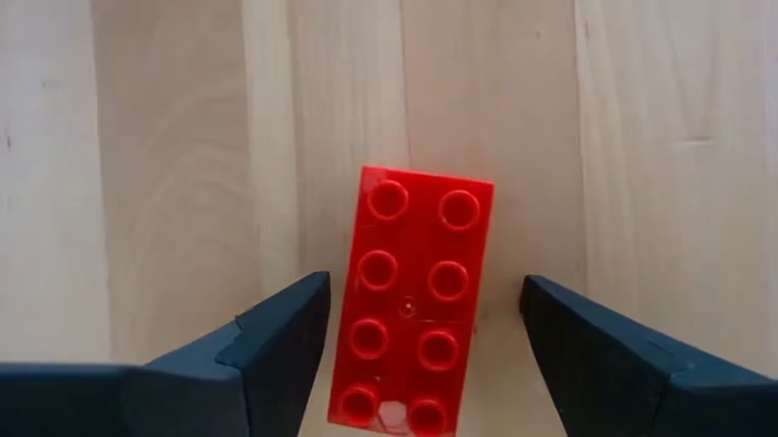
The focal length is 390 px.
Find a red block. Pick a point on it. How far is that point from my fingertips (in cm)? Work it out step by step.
Where the fingertips would meet: at (429, 291), depth ≈ 11.0 cm
Red block: at (417, 308), depth ≈ 9.2 cm
Forward = object depth - fingertip depth = 9.2 - 11.0 = -1.8 cm
Right of the fingertips ≈ -0.4 cm
Down from the fingertips ≈ 0.1 cm
Total distance = √(forward² + right² + down²) = √((-1.8)² + (-0.4)² + 0.1²) = 1.8 cm
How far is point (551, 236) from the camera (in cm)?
10.7
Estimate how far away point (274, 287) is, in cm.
11.4
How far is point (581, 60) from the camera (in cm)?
10.6
